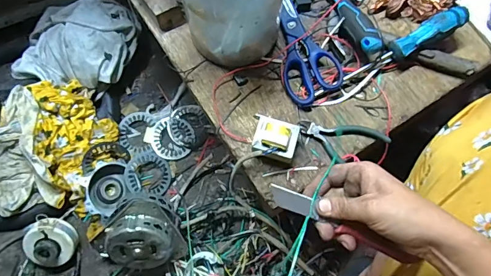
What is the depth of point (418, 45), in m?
0.499
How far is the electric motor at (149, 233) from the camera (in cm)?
68.7
